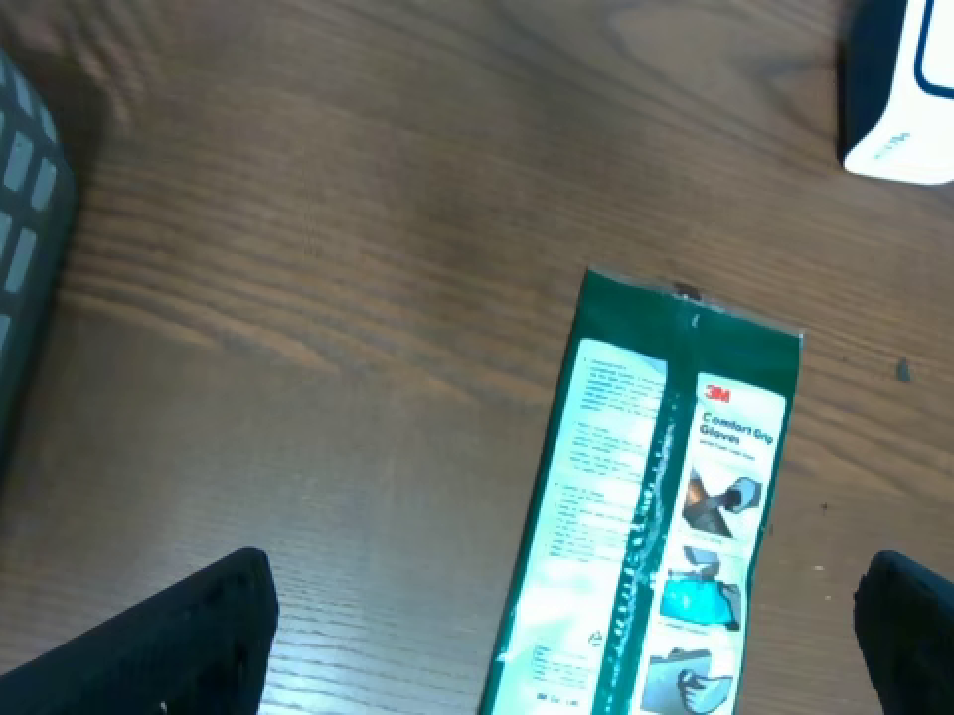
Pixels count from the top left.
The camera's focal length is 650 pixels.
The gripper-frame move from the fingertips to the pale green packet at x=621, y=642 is 3.2 cm to the right, 21.0 cm down and 16.7 cm forward.
